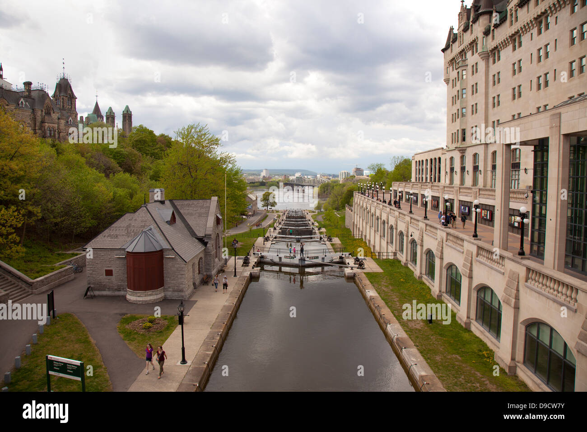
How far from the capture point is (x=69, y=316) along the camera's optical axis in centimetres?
2172

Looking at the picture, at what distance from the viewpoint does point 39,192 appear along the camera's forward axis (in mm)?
32875

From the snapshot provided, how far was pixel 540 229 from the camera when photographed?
59.9 feet

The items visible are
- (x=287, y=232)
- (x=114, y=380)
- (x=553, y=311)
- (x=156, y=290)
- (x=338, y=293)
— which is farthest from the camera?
(x=287, y=232)

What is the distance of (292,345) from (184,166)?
105 ft

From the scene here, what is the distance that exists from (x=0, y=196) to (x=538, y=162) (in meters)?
38.2

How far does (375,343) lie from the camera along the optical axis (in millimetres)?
20234

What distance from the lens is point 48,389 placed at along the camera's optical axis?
13.6 meters

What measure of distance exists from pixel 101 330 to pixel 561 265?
23418 mm

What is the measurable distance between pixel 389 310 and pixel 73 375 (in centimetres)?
1827

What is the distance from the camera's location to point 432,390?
45.4ft

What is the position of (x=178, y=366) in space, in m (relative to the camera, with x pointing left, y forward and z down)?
(5.47, 16.30, 7.12)

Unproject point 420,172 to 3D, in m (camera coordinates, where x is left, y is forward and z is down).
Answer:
(-22.99, 62.41, -7.91)

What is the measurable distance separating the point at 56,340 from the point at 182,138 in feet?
106

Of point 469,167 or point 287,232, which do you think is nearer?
point 469,167

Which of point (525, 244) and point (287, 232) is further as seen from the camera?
point (287, 232)

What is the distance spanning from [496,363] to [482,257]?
5214 millimetres

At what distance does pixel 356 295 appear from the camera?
29.5 metres

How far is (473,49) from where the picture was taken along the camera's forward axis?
42.6 m

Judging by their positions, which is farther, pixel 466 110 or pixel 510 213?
pixel 466 110

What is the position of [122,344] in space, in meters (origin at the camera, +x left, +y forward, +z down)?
(9.13, 18.38, 6.84)

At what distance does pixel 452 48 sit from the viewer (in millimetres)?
48438

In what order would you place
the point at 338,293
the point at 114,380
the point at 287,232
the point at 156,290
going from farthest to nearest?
the point at 287,232 > the point at 338,293 > the point at 156,290 > the point at 114,380
